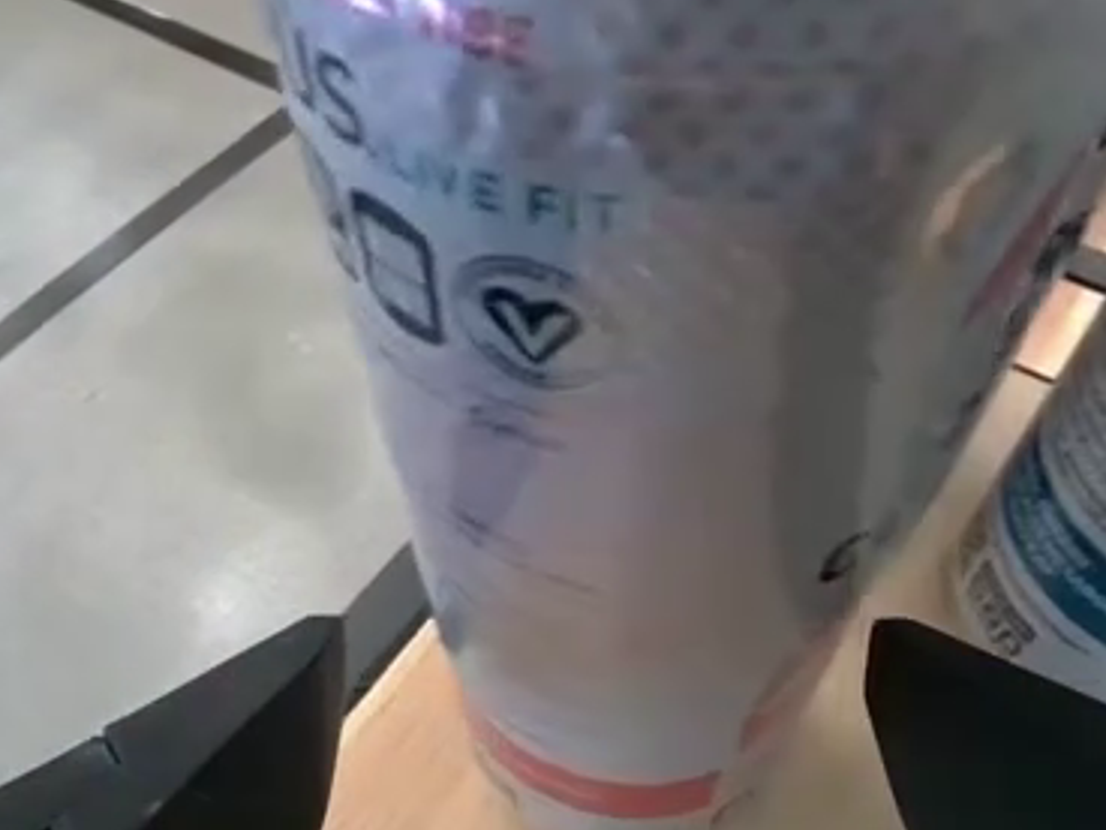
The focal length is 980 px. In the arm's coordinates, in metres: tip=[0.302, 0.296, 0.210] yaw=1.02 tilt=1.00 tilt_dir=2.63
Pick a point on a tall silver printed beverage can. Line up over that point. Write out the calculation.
Tall silver printed beverage can: at (680, 428)
Going straight down, the gripper lands at: (620, 762)
Error right in the image ≈ 0.004 m
Error up in the image ≈ -0.007 m (as if seen from straight overhead; perspective puts the point's pixel above the landing spot)
Image right, in the arm's axes = (cos(yaw), sin(yaw)) = (cos(1.02), sin(1.02)) = (0.523, 0.852)
Image up, in the arm's axes = (-sin(yaw), cos(yaw)) = (-0.852, 0.523)
Move = error right × image right + error up × image up = 0.004 × (0.523, 0.852) + (-0.007) × (-0.852, 0.523) = (0.008, 0.000) m
Goal = tip + move = (0.302, 0.296) + (0.008, 0.000) = (0.310, 0.296) m
Distance to move = √(0.008² + 0.000²) = 0.008 m
Already lined up (within 0.02 m)? 0.008 < 0.02, so yes
